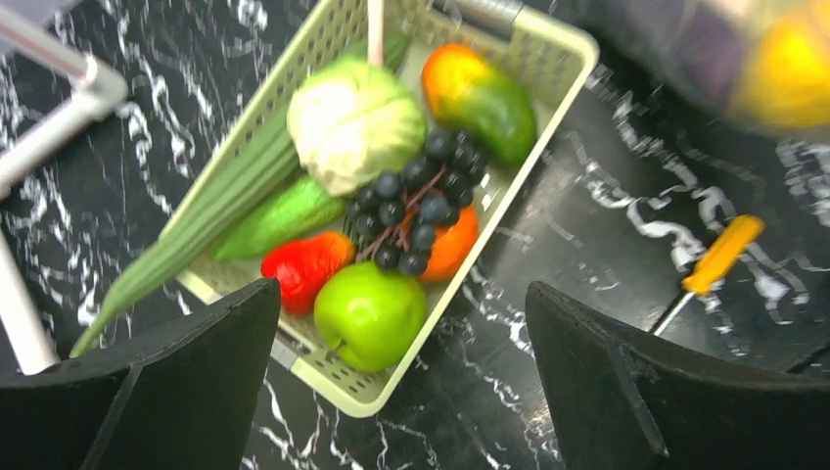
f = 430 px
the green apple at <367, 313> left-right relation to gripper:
left
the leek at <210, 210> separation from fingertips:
21.4 centimetres
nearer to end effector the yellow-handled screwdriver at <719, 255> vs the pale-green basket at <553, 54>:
the pale-green basket
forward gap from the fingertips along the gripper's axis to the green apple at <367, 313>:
5.9 centimetres
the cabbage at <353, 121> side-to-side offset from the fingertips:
3.1 centimetres left
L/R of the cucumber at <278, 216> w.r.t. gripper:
left
